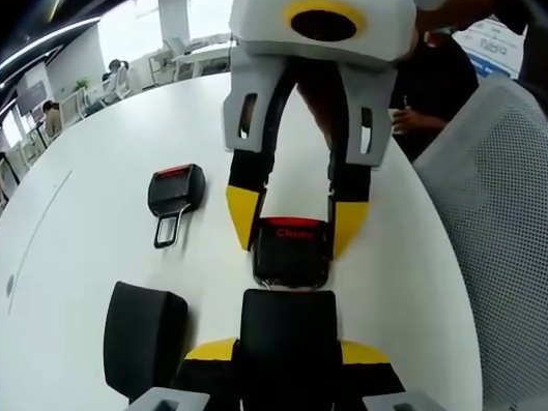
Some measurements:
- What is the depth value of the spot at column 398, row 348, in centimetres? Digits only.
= 10.7
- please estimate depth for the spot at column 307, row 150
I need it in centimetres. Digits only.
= 24.9
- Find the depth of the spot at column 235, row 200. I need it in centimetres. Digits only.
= 14.1
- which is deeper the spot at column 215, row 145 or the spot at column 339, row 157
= spot at column 215, row 145
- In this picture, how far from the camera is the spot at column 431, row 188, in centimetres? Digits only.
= 21.9
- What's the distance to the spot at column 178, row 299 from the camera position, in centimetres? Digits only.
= 12.2
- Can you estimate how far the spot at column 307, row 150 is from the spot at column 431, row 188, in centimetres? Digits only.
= 16.0
